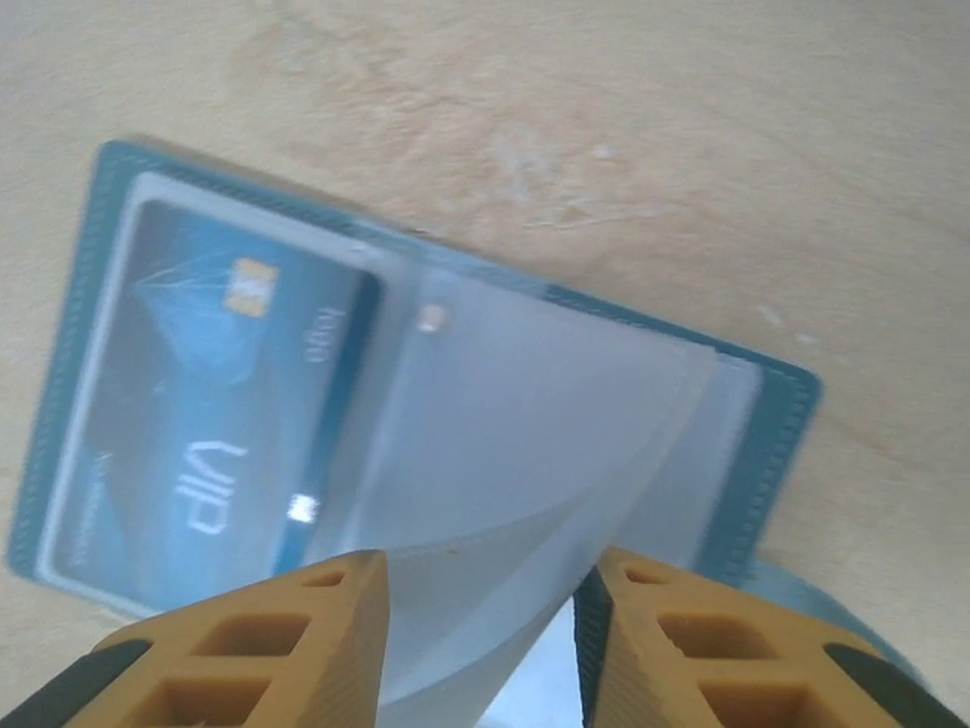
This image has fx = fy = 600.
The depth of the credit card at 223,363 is thirteen centimetres.
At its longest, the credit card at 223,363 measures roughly nine centimetres.
